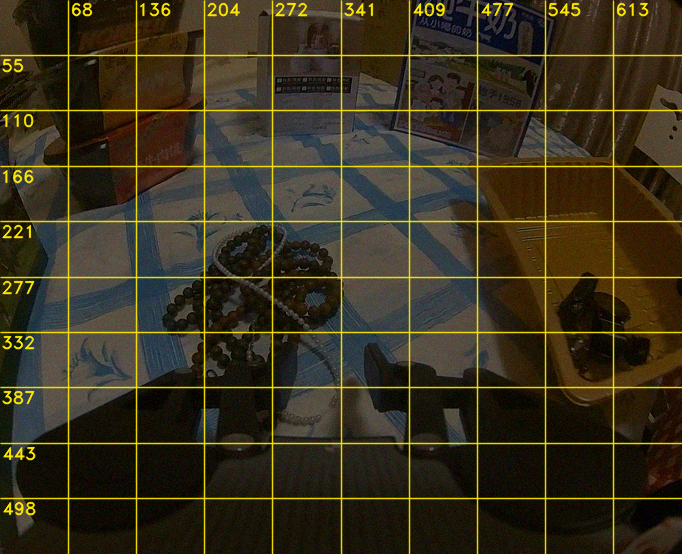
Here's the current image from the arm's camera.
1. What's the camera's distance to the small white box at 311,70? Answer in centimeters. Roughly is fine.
37 centimetres.
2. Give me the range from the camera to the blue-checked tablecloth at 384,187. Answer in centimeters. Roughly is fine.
Roughly 35 centimetres from the viewpoint.
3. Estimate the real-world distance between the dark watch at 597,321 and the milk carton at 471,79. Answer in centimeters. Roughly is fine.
40 centimetres or so.
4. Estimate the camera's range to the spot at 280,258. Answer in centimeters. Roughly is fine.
Close to 25 centimetres.
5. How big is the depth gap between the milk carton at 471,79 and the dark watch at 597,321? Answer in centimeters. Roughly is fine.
by 21 centimetres
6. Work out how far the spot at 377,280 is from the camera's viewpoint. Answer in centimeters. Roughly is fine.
I'd estimate 25 centimetres.
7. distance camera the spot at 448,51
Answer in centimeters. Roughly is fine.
That's 39 centimetres.
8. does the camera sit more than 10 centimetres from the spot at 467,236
Yep
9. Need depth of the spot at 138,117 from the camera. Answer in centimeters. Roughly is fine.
Maybe 26 centimetres.
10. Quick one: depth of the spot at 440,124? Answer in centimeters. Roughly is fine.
It's 47 centimetres away.
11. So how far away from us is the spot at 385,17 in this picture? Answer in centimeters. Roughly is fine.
I'd estimate 72 centimetres.
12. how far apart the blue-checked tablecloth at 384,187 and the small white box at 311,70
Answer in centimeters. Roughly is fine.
I get 20 centimetres.
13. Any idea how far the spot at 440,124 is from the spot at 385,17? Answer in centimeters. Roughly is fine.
About 57 centimetres.
